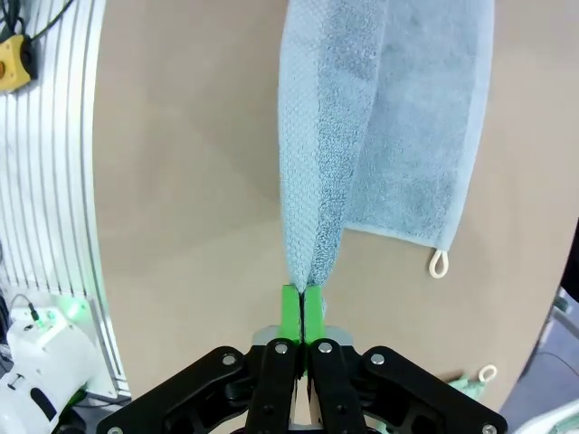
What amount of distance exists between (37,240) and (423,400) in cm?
60.8

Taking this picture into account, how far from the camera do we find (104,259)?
31.7 cm

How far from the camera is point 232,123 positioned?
28.2cm

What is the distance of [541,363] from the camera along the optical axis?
158.5 centimetres

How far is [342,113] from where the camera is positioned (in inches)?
5.32

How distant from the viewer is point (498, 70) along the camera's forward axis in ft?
0.884

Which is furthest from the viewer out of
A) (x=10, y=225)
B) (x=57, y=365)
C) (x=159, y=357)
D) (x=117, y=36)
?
(x=10, y=225)

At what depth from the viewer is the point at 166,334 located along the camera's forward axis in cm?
34.5

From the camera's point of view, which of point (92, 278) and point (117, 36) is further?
point (92, 278)

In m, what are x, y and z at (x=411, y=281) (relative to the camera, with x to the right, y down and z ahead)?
(0.130, 0.063, 0.335)

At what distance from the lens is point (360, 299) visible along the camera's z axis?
33.8 cm

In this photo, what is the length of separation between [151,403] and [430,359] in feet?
1.265

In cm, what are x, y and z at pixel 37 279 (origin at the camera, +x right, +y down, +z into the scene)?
(-47.0, 10.5, 47.1)

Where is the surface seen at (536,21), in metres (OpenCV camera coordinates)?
(0.288, -0.237, 0.249)

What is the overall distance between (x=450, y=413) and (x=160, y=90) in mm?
311

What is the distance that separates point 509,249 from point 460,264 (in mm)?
73

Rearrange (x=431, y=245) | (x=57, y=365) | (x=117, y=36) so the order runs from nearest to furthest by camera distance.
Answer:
(x=117, y=36) → (x=431, y=245) → (x=57, y=365)

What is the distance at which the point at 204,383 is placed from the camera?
0.087 m

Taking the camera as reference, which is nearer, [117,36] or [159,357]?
[117,36]

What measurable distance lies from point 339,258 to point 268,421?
0.842 feet

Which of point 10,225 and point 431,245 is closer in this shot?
point 431,245

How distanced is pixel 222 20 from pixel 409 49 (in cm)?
17.5

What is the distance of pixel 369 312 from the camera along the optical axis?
0.344 m
